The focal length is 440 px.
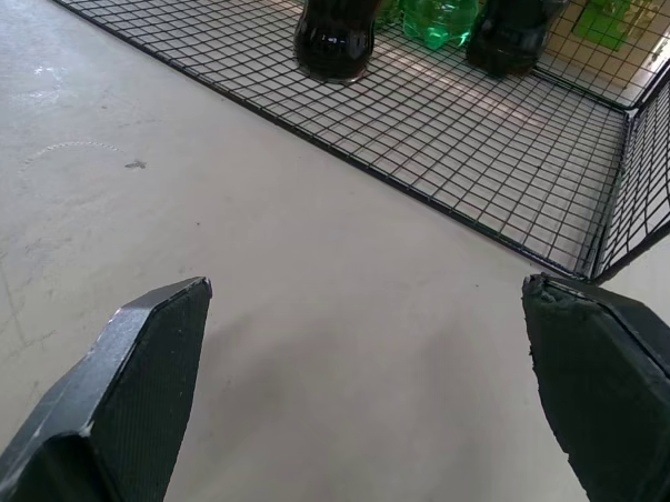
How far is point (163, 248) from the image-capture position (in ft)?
0.54

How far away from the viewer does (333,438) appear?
4.91 inches

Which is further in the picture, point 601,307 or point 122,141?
point 122,141

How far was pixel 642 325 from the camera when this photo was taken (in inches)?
2.72

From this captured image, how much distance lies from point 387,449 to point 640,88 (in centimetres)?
43.4

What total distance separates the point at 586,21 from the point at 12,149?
43.6 centimetres

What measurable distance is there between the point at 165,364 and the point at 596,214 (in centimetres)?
25.4

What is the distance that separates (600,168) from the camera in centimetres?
29.8

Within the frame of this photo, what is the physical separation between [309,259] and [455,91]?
227 mm

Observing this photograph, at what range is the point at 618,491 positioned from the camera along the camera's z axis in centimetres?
6.8

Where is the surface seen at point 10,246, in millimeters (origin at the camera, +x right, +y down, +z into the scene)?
(-114, -2, 150)

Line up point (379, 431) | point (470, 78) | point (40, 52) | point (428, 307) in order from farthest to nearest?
point (470, 78) > point (40, 52) > point (428, 307) > point (379, 431)

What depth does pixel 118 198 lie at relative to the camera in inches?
6.98

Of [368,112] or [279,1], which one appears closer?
[368,112]

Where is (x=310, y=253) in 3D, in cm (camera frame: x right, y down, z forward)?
(-1.0, 0.1, 17.7)

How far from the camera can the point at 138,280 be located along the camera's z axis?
15.2 centimetres

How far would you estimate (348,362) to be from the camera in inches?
5.71

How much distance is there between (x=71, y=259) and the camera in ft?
0.50

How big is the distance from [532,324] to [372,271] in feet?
0.29

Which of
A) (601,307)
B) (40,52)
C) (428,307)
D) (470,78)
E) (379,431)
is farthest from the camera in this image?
(470,78)

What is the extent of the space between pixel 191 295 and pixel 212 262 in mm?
75

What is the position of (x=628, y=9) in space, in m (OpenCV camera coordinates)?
(0.243, -0.200, 0.367)

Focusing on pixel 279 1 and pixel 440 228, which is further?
pixel 279 1
